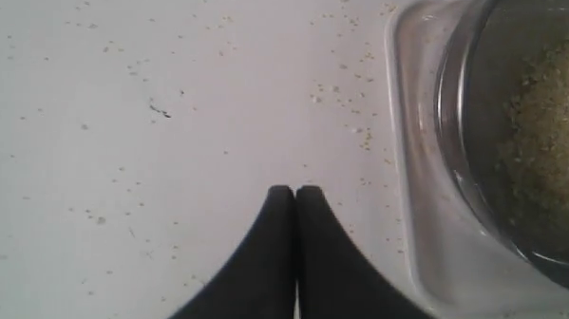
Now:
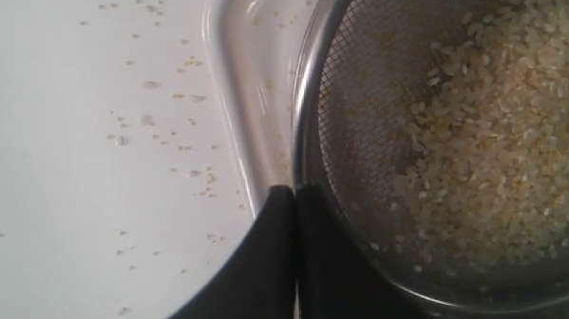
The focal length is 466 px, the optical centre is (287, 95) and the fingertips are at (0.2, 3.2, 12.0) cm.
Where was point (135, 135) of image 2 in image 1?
[326, 97]
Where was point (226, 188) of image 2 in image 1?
[377, 145]
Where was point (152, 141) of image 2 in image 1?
[336, 103]
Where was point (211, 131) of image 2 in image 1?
[373, 103]
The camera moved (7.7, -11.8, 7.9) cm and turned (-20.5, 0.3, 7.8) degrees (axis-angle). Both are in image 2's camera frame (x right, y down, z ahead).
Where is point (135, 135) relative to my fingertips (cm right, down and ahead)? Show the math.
Same point in image 1: (326, 97)
Lens distortion: small
With the camera's turn undone = (326, 97) rotated by (20.5, -0.3, -7.8) degrees = (314, -82)
Disparity in y = -82 − 135 = -217 px
Pixels from centre = -82 − 95 = -177 px
Depth = (focal length × move down − pixels from centre × move ahead) / disparity = (466 × (-11.8) − (-177) × 7.9) / (-217) = (-5498.8 − (-1398.3)) / (-217) = -4100.5 / (-217) = 18.9 cm
Right of the camera = (x − centre x) × depth / focal length = (135 − 287) × 18.9 / 466 = -6.2 cm
Down from the camera = (y − centre y) × depth / focal length = (135 − 95) × 18.9 / 466 = 1.6 cm
From the fingertips = (right, down, depth) − fingertips = (-6.2, 1.6, 18.9) − (0.2, 3.2, 12.0) = (-6.4, -1.6, 6.9) cm
Between the fingers? no
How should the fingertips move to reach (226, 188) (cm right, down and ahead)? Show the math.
Same point in image 1: (377, 145)
Lens distortion: small
With the camera's turn undone = (377, 145) rotated by (20.5, -0.3, -7.8) degrees = (372, -37)
Disparity in y = -37 − 188 = -225 px
Pixels from centre = -37 − 95 = -132 px
Depth = (focal length × move down − pixels from centre × move ahead) / disparity = (466 × (-11.8) − (-132) × 7.9) / (-225) = (-5498.8 − (-1042.8)) / (-225) = -4456 / (-225) = 19.8 cm
Right of the camera = (x − centre x) × depth / focal length = (226 − 287) × 19.8 / 466 = -2.6 cm
Down from the camera = (y − centre y) × depth / focal length = (188 − 95) × 19.8 / 466 = 4.0 cm
From the fingertips = (right, down, depth) − fingertips = (-2.6, 4.0, 19.8) − (0.2, 3.2, 12.0) = (-2.8, 0.8, 7.8) cm
Between the fingers? no
